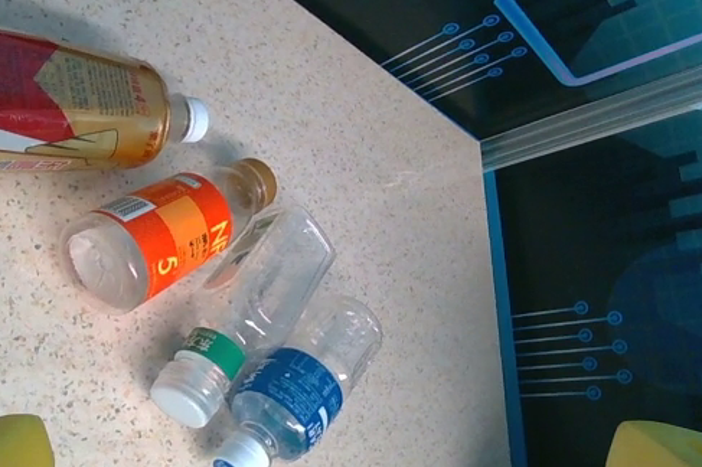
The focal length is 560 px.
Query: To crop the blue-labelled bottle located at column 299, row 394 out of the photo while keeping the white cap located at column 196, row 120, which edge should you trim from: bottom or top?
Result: bottom
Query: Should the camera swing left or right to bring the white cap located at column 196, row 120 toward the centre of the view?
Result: left
